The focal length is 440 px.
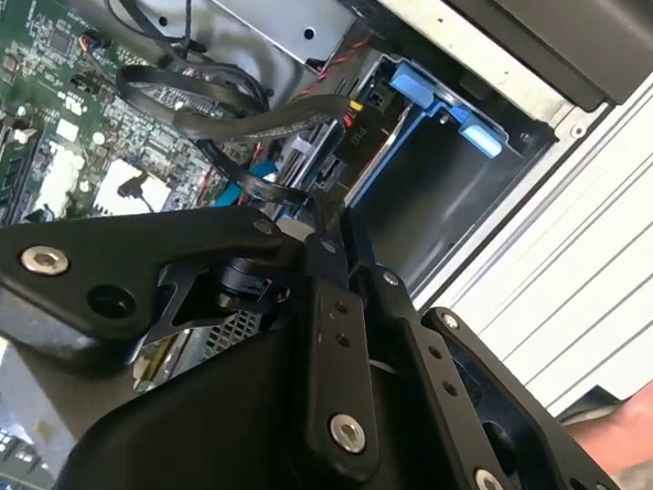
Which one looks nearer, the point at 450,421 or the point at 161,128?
the point at 450,421

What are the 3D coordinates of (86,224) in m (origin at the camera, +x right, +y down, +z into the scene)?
(-0.045, -0.004, 0.081)

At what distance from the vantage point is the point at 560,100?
0.146 meters

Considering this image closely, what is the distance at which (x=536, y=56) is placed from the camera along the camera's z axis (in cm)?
13.9

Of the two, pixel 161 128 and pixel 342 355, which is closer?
pixel 342 355

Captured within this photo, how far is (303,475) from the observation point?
0.205 feet

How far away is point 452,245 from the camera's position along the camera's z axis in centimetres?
18.5

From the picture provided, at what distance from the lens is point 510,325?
390 millimetres

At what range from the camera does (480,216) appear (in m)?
0.177

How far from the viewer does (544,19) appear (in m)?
0.134

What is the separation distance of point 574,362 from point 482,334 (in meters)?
0.096

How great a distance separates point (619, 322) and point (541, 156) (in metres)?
0.309

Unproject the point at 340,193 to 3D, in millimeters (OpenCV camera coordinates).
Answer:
(6, -21, 181)

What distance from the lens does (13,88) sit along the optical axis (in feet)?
0.962

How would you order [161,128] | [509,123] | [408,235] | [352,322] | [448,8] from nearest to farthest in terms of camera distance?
[352,322]
[448,8]
[509,123]
[408,235]
[161,128]

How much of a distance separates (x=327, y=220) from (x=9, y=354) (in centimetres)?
9.3

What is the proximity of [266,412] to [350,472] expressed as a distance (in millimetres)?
18

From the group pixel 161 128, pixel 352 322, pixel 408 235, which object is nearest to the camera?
pixel 352 322

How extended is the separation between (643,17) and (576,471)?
13.6 centimetres

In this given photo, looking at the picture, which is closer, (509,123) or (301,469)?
(301,469)

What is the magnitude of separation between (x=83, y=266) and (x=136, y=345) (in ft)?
0.055

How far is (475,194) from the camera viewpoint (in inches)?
7.60

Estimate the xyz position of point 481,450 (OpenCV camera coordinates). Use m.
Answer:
(0.026, 0.035, 0.074)
